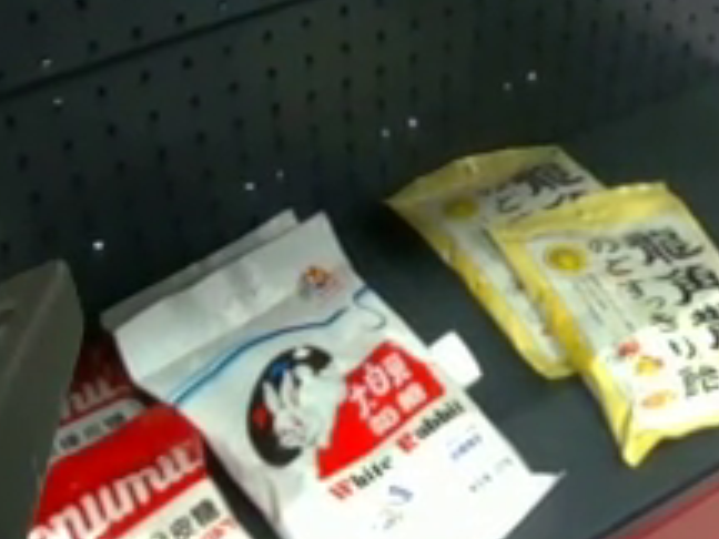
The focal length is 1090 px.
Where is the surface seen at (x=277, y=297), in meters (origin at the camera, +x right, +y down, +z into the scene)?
(-0.044, 0.018, 0.612)

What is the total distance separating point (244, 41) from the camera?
627 mm

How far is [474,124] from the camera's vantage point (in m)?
0.746

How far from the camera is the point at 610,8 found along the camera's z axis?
752mm

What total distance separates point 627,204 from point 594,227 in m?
0.039

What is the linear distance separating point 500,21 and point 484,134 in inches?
3.21

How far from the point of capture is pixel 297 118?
0.673m

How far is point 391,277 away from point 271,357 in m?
0.137

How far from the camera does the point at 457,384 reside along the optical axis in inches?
23.00

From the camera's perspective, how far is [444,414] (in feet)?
1.846

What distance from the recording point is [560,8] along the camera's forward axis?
730mm

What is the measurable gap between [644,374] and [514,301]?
0.095m

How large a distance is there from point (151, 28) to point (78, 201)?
4.20 inches

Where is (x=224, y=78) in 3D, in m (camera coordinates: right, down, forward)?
(-0.075, -0.107, 0.632)

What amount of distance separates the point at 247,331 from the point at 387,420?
3.69 inches

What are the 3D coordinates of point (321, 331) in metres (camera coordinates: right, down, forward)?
(-0.019, 0.036, 0.591)

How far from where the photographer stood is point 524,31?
72.5cm

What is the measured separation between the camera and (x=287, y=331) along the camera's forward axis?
0.590 metres
